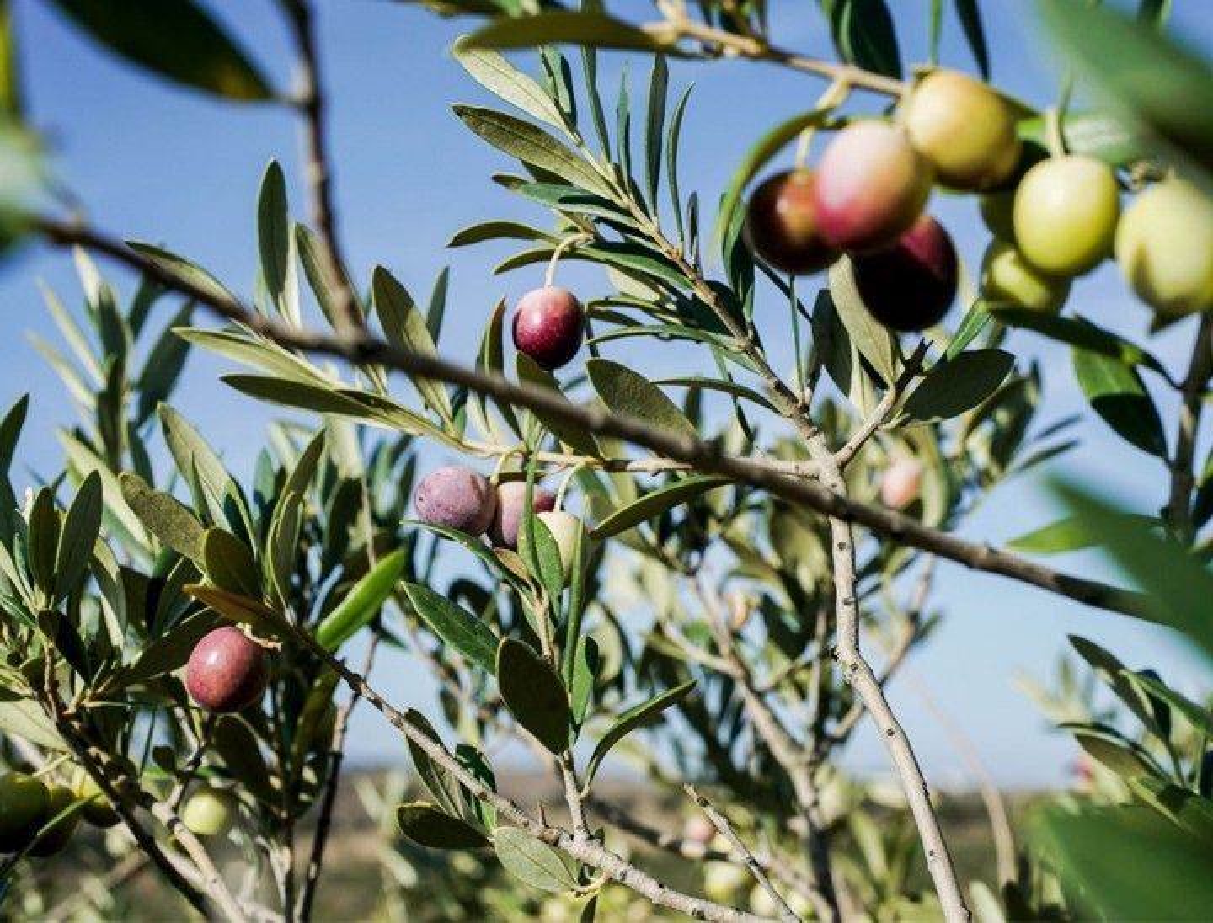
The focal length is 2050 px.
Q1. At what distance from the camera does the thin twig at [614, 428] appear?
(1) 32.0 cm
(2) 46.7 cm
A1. (1)

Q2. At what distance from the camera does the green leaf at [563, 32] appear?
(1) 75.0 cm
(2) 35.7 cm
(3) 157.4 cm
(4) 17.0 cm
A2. (2)

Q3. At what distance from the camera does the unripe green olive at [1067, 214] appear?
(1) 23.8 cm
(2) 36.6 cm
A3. (2)

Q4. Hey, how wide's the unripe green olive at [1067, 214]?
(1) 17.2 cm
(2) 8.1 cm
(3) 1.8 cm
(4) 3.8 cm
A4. (3)

